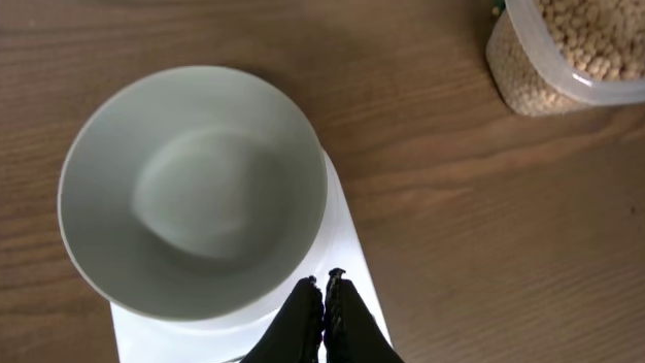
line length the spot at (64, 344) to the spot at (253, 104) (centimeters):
19
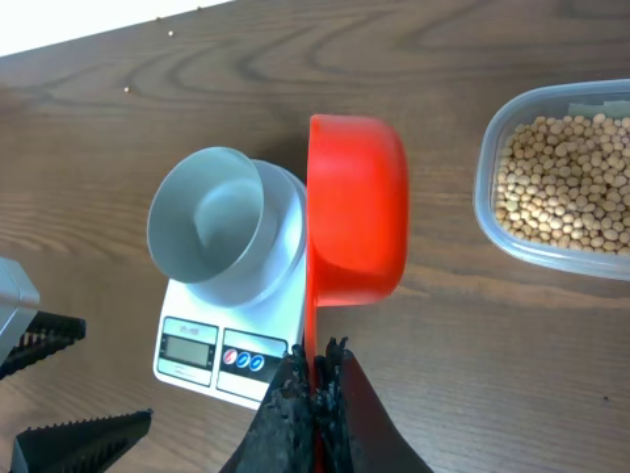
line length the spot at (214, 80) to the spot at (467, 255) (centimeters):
36
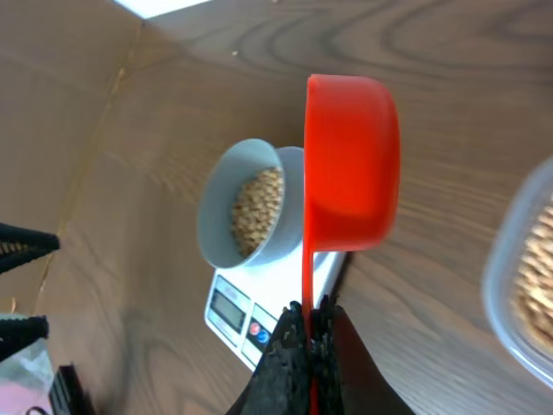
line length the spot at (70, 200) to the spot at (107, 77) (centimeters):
32
